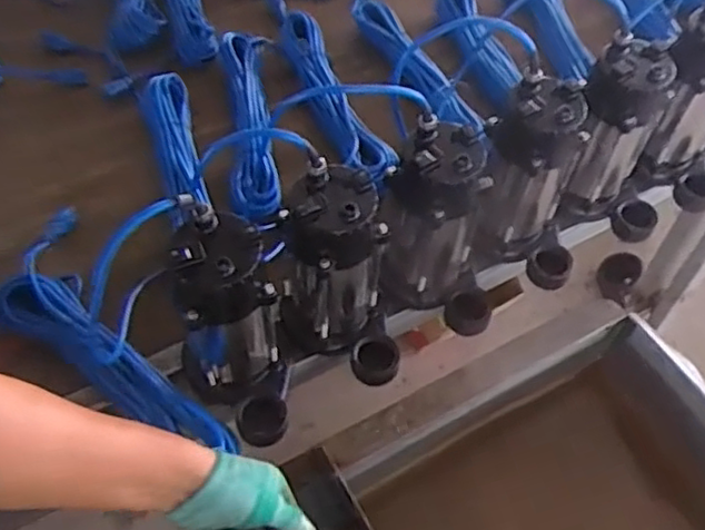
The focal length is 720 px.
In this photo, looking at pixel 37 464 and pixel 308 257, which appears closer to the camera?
pixel 37 464

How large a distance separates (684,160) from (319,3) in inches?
26.41

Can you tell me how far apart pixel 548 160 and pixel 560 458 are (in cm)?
42.9

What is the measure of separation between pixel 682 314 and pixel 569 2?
39.62 inches

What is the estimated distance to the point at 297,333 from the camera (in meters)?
0.861

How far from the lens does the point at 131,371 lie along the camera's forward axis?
30.57 inches

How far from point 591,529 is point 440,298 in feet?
1.209

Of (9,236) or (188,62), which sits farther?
(188,62)

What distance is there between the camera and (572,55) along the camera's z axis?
3.849 feet

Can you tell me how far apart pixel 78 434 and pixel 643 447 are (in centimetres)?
69.6

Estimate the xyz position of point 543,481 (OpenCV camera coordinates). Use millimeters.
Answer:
(257, 291, 969)

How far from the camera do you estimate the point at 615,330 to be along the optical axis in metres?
0.915

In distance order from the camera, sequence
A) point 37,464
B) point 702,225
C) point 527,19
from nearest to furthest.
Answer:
1. point 37,464
2. point 527,19
3. point 702,225

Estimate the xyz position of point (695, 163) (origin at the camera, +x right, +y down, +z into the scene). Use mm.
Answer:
(487, -144, 1022)

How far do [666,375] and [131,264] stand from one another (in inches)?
27.33

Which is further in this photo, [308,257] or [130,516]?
[130,516]

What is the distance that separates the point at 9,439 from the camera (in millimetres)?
527

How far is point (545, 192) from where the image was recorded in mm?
857

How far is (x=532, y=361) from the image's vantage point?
86.3 cm

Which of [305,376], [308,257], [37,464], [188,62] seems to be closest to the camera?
[37,464]

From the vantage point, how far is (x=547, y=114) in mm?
778

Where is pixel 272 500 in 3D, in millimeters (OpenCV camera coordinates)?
(-70, 208, 637)

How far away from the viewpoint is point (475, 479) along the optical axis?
0.968m
